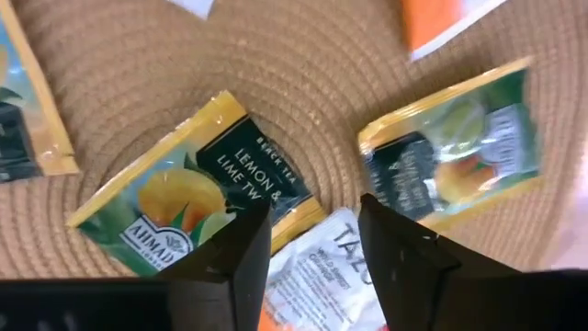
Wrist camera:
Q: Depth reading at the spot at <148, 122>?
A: 113 mm
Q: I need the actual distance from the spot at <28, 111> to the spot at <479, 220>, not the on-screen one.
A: 201 mm
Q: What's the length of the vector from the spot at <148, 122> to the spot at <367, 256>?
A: 93 mm
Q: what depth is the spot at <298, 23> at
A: 113 mm
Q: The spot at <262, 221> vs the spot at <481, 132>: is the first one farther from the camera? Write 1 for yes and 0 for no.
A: 0
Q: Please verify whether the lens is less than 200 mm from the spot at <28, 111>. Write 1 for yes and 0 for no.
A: 1
